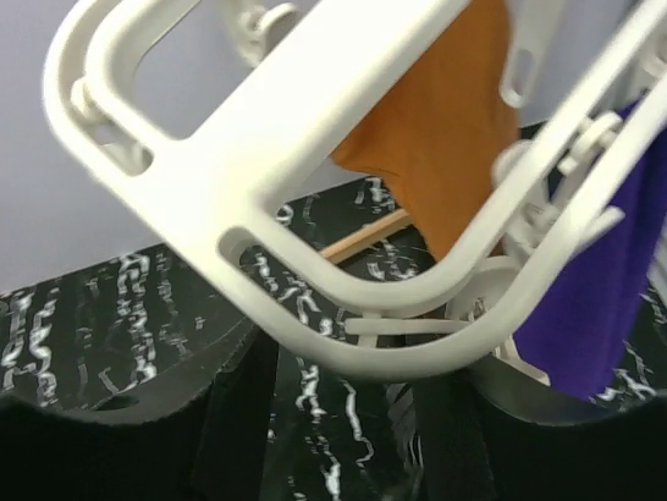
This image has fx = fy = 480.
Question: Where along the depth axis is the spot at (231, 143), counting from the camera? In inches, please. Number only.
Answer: 4.1

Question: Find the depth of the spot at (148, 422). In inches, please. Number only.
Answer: 2.4

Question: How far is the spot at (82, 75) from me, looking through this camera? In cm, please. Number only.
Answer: 11.4

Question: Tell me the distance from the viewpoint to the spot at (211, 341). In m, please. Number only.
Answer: 0.578

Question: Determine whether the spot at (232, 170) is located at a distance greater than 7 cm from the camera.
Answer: yes

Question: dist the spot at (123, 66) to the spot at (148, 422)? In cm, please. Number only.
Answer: 8.7

